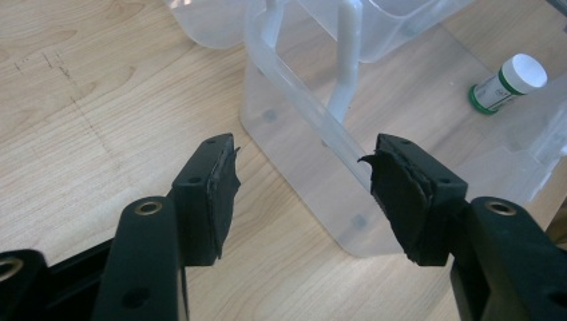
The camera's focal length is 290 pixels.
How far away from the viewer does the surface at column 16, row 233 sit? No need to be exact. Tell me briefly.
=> It's roughly 189 mm from the lens.
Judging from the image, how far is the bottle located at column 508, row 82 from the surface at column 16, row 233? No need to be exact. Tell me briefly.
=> I'd say 429 mm.
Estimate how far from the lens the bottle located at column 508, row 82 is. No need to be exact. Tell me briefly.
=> That's 286 mm.
